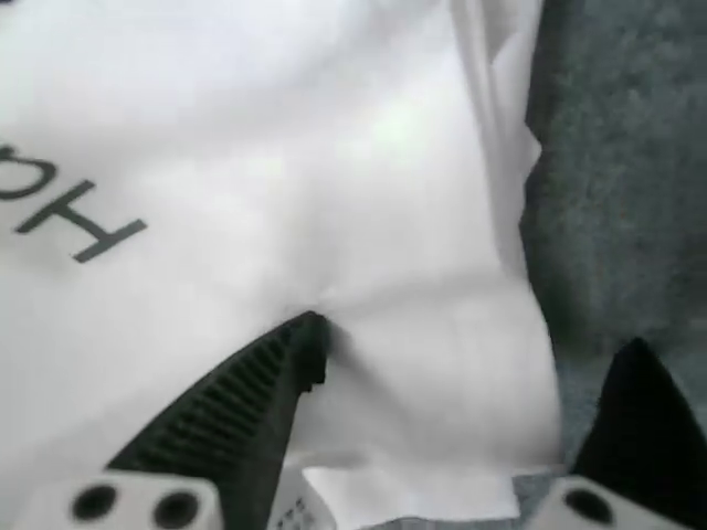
(1) Depth check: is the surface at (535,226) in front of the surface at (192,273) from the camera's point of view?
Solution: Yes
(2) Depth check: is the surface at (605,134) in front of the surface at (379,421) from the camera's point of view?
Solution: Yes
(3) Depth check: is the surface at (666,484) in front of the surface at (545,396) from the camera's point of view?
Solution: Yes
(4) How far from the surface at (605,134) is the surface at (545,396) in centimeters?
Solution: 6.0
(5) Guess how far the surface at (53,35) is from the lens. (in centimeters)
Solution: 10.6
(6) Q: distance between the surface at (666,484) and the surface at (192,273) in centimeters?
Solution: 10.5
